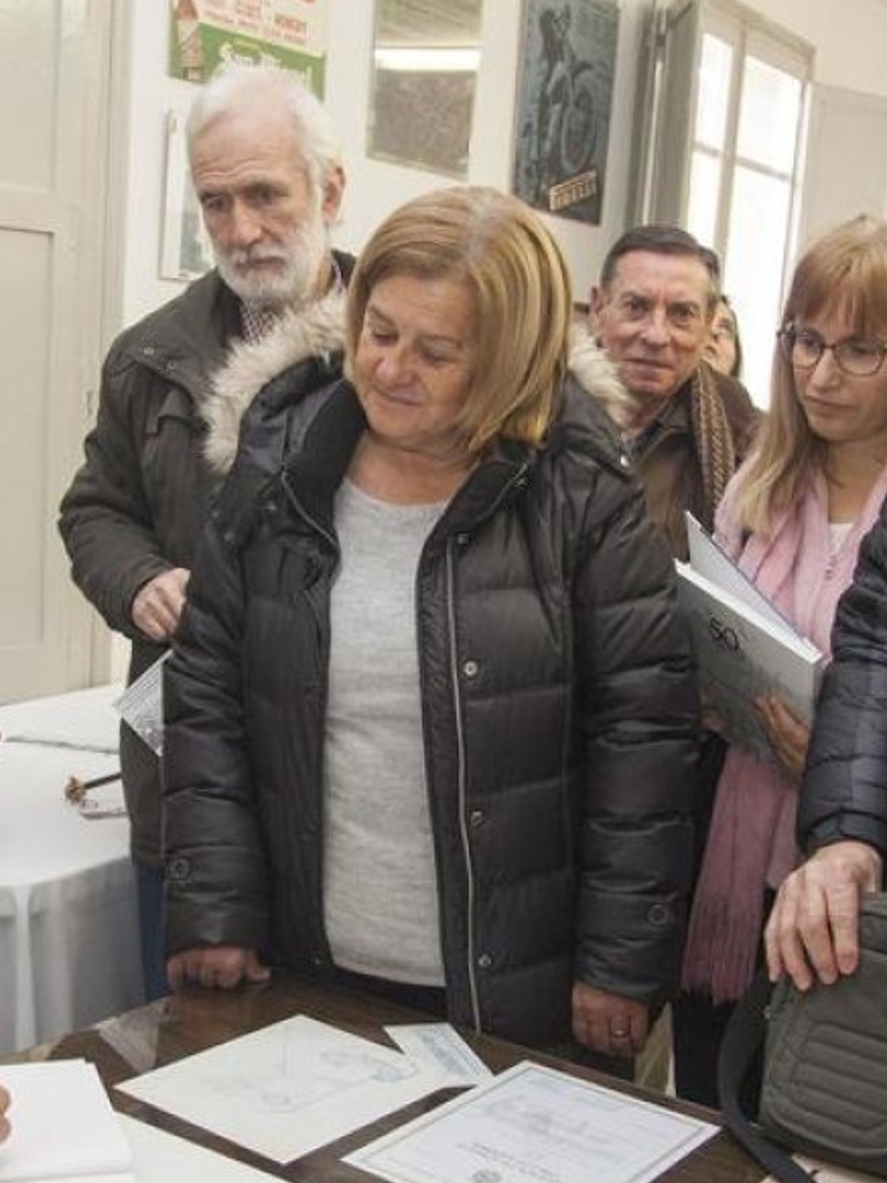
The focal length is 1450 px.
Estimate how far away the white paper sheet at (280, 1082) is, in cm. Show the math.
Edges: (116, 1089), (443, 1078)
Physical size ≈ 28.0 cm
Size in the image = √((443 - 116)² + (1089 - 1078)²) = 327 px
Depth = focal length · physical size / size in the image = 1450 · 28.0 / 327 = 124.2 cm
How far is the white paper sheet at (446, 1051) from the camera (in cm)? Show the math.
Edges: (404, 1024), (486, 1083)
Physical size ≈ 9.4 cm
Size in the image = √((486 - 404)² + (1083 - 1024)²) = 101 px
Depth = focal length · physical size / size in the image = 1450 · 9.4 / 101 = 135.0 cm
